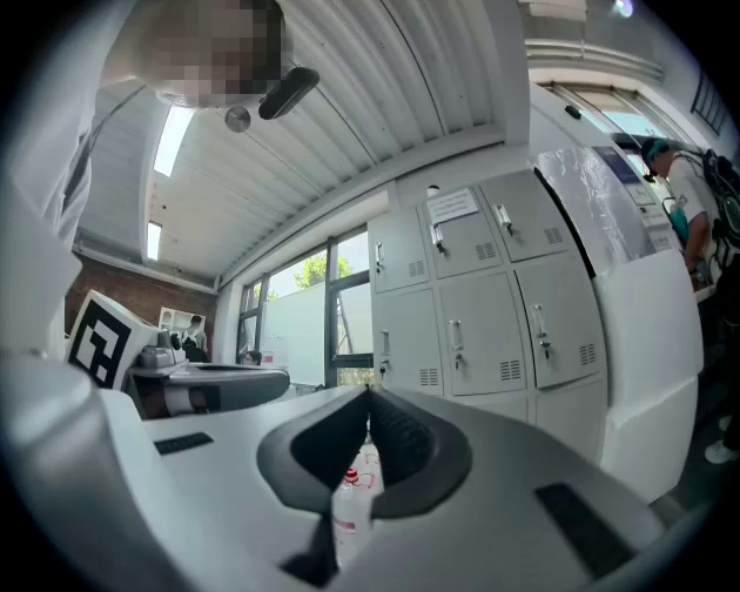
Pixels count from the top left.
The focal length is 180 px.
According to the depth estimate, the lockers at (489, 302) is 22 inches from the camera.
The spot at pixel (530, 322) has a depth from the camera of 18 inches.
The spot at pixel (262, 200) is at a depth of 71 inches.
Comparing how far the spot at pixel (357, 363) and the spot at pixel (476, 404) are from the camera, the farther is the spot at pixel (357, 363).
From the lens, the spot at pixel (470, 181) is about 46 inches away.
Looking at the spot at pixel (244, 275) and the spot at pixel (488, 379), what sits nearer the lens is the spot at pixel (488, 379).
